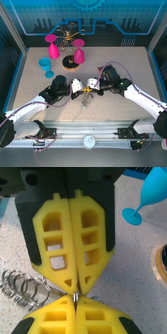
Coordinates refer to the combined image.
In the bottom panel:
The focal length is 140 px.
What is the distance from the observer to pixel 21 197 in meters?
0.065

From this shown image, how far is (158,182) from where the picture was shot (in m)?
0.330

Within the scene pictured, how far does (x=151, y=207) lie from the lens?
538 millimetres

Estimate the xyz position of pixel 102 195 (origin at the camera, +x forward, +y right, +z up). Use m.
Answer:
(0.075, 0.010, 0.030)

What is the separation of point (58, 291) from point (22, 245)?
13.5 cm

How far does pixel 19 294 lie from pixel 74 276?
0.224 m

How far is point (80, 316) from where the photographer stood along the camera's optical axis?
0.064m

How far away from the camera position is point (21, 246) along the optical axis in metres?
0.306

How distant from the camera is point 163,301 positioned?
353 mm

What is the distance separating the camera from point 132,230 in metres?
0.445

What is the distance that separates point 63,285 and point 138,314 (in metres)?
0.298

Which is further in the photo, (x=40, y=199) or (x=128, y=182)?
(x=128, y=182)

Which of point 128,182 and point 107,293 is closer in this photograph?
point 107,293

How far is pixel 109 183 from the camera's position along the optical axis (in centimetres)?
7.5

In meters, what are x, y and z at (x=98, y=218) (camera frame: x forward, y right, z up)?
(0.079, 0.008, 0.018)

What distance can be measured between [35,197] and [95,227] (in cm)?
3.6

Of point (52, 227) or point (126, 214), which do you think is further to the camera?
point (126, 214)
